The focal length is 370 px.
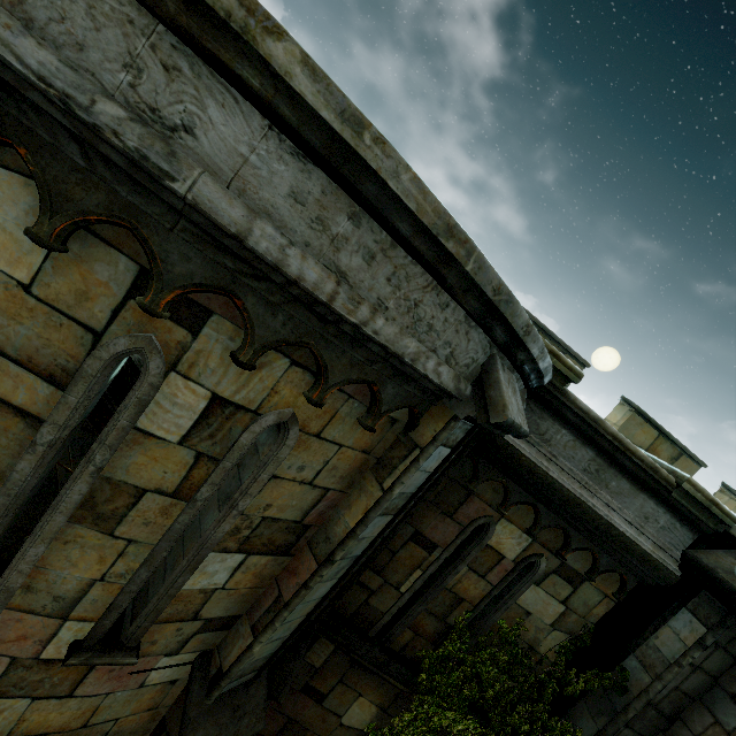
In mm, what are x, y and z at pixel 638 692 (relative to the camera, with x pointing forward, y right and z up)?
(4602, 3386, -4062)

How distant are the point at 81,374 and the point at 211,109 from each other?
1.60 meters

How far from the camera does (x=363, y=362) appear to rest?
8.60ft

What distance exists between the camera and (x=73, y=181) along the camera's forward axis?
1.82m

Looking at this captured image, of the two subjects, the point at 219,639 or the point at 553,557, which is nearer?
the point at 219,639

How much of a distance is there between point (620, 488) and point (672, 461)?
553cm

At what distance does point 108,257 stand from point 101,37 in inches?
37.7

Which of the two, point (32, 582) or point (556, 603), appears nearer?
point (32, 582)

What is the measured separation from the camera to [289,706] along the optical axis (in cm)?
547

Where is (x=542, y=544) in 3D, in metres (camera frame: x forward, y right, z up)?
(5.21, 2.47, -2.50)

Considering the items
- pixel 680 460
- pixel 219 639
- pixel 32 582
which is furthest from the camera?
pixel 680 460

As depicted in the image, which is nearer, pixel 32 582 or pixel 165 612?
pixel 32 582

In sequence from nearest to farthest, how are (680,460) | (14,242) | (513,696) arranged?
(14,242) < (513,696) < (680,460)

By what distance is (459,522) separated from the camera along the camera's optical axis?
16.8 ft

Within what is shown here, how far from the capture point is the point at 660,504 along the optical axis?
16.4 ft

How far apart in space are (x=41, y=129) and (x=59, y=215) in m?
0.38

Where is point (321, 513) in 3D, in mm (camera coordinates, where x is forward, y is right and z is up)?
(3484, -441, -1377)

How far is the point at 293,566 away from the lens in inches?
142

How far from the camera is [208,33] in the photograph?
1528 mm

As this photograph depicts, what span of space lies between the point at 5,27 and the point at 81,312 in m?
1.22

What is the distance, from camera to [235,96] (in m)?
1.67

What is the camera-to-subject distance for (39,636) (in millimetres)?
2756

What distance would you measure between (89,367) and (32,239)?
700 mm
